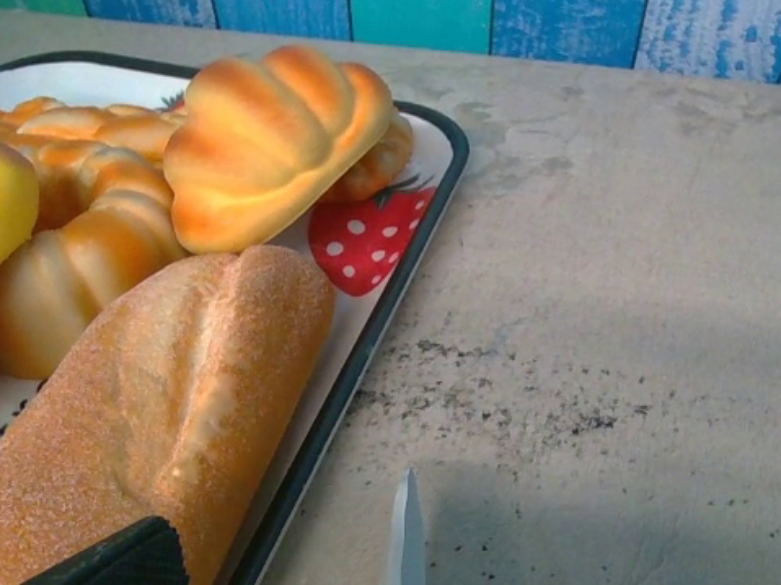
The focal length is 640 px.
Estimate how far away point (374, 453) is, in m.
0.209
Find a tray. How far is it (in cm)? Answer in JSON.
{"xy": [372, 279], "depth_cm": 25.3}
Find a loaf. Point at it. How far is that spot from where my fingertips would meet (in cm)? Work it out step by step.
Where the fingertips would meet: pixel (492, 551), depth ≈ 9.6 cm
Loaf: pixel (162, 417), depth ≈ 15.4 cm
Ahead = object depth − fingertip depth = 15.4 − 9.6 = 5.8 cm
Right of the fingertips ≈ -7.9 cm
Down from the fingertips ≈ -1.2 cm
Total distance = √(ahead² + right² + down²) = √(5.8² + (-7.9)² + (-1.2)²) = 9.9 cm
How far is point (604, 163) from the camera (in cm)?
32.9
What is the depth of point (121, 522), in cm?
13.6
